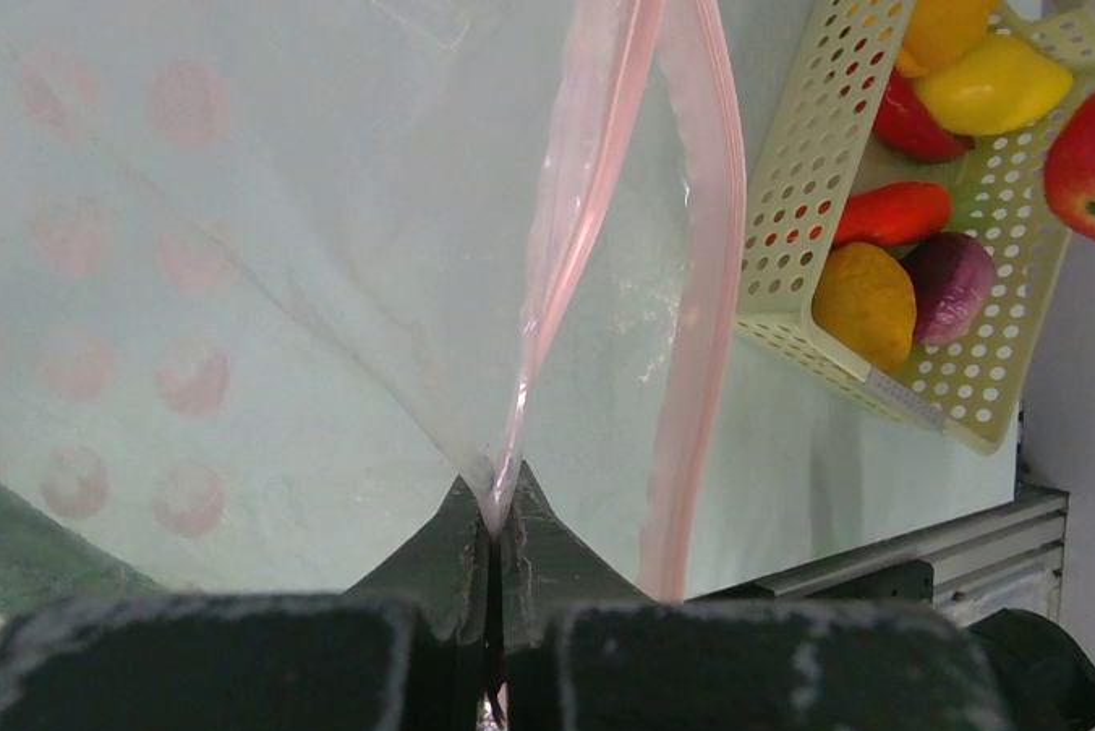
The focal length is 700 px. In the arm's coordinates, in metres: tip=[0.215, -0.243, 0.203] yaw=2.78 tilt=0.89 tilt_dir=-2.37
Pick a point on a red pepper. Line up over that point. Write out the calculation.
Red pepper: at (894, 214)
Where the gripper would land: (308, 397)
Error right in the image ≈ 0.356 m
Error up in the image ≈ 0.101 m
Image right, in the arm's axes = (cos(yaw), sin(yaw)) = (cos(2.78), sin(2.78)) = (-0.935, 0.354)
Image up, in the arm's axes = (-sin(yaw), cos(yaw)) = (-0.354, -0.935)
Move = error right · image right + error up · image up = 0.356 · (-0.935, 0.354) + 0.101 · (-0.354, -0.935) = (-0.369, 0.032) m
Target = tip + move = (0.215, -0.243) + (-0.369, 0.032) = (-0.154, -0.211) m
Length of the move = √((-0.369)² + 0.032²) = 0.370 m
Lined up before moving (within 0.02 m)? 0.370 ≥ 0.02, so no
